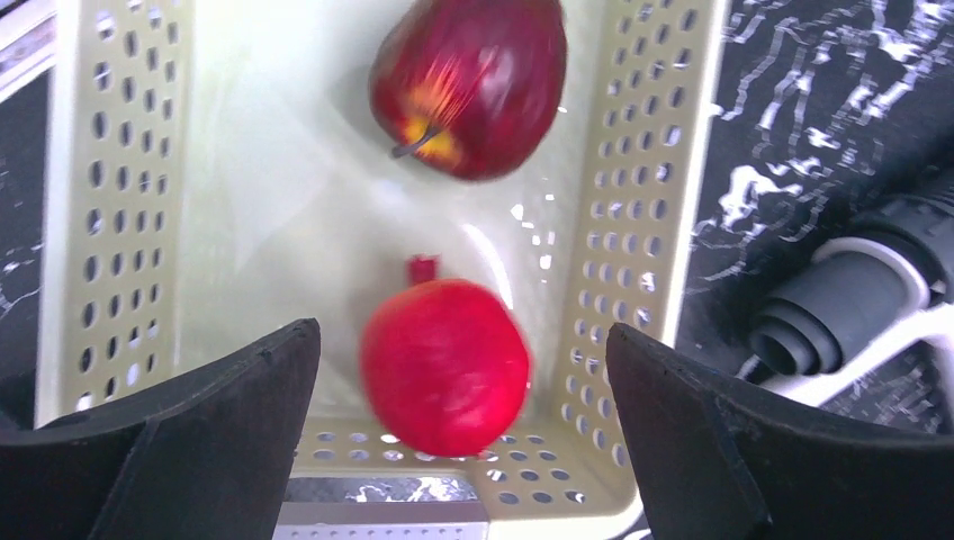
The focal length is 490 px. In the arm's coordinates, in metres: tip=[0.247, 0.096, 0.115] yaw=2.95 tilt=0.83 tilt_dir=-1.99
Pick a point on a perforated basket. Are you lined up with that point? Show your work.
Perforated basket: at (124, 225)
Spot straight below the gripper: (442, 317)
Gap right in the image ≈ -0.109 m
Gap up in the image ≈ 0.032 m
Image right, in the arm's axes = (cos(yaw), sin(yaw)) = (cos(2.95), sin(2.95)) = (-0.982, 0.190)
Image up, in the arm's axes = (-sin(yaw), cos(yaw)) = (-0.190, -0.982)
Move = gap right × image right + gap up × image up = -0.109 × (-0.982, 0.190) + 0.032 × (-0.190, -0.982) = (0.101, -0.052) m
New position = tip + move = (0.247, 0.096) + (0.101, -0.052) = (0.348, 0.044) m
Distance to move = √(0.101² + (-0.052)²) = 0.114 m
Lined up (within 0.02 m)? 0.114 ≥ 0.02, so no
